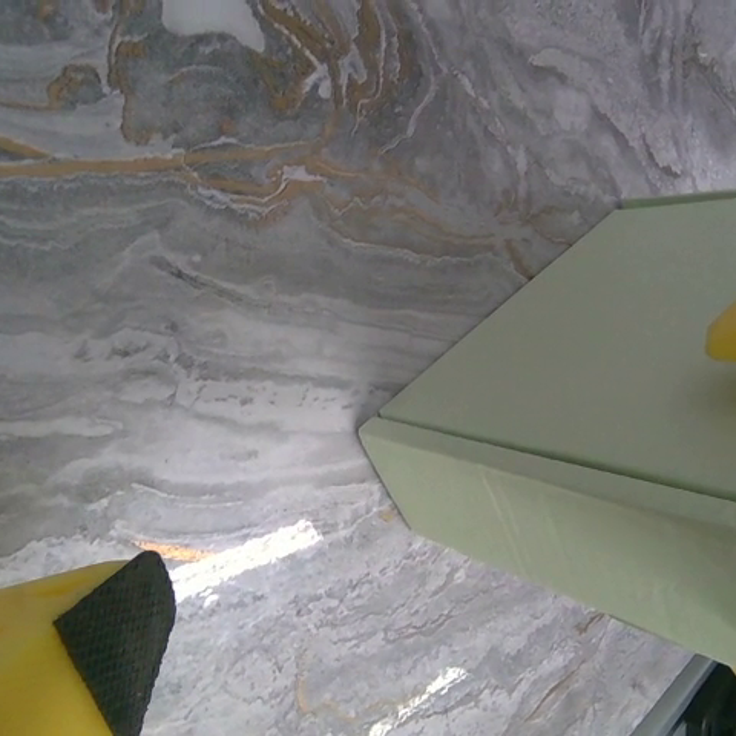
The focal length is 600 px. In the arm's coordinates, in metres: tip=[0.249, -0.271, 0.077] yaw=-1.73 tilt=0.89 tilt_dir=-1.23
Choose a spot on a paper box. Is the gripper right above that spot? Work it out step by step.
Paper box: pixel (612, 443)
Going straight down, the gripper lands at: (250, 511)
Error right in the picture ≈ 0.041 m
Error up in the picture ≈ 0.019 m
Picture right, in the arm's axes = (cos(yaw), sin(yaw)) = (cos(-1.73), sin(-1.73)) = (-0.159, -0.987)
Picture up, in the arm's axes = (-sin(yaw), cos(yaw)) = (0.987, -0.159)
Move = error right × picture right + error up × picture up = 0.041 × (-0.159, -0.987) + 0.019 × (0.987, -0.159) = (0.012, -0.043) m
Target = tip + move = (0.249, -0.271) + (0.012, -0.043) = (0.261, -0.314) m
Distance to move = √(0.012² + (-0.043)²) = 0.045 m
Lined up (within 0.02 m)? 0.045 ≥ 0.02, so no
